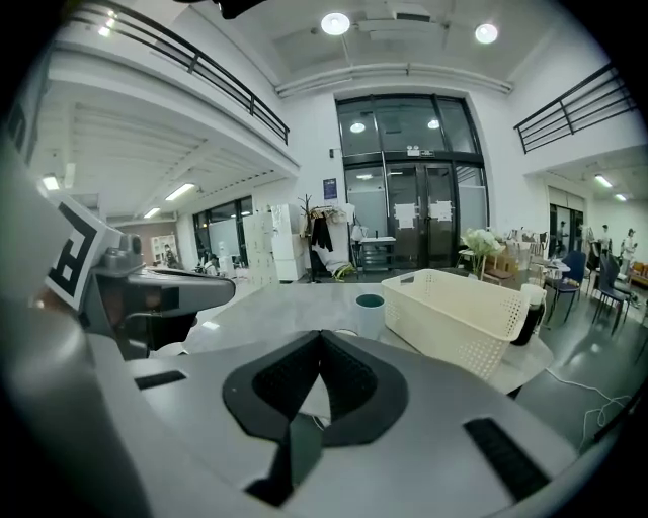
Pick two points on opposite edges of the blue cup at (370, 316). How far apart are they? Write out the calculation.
Real size ~ 6.9 cm
Edges: (357, 316), (384, 316)
Size in the image = 384 - 357 = 27 px
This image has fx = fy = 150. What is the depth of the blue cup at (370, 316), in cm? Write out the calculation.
Distance from the camera = focal length * real size / size in the image = 150 * 6.9 / 27 = 38.3 cm
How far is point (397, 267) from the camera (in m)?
3.403
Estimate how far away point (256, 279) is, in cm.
368.8
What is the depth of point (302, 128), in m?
3.078
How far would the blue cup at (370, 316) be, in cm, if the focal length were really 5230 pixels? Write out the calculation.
Distance from the camera = focal length * real size / size in the image = 5230 * 6.9 / 27 = 1336.6 cm
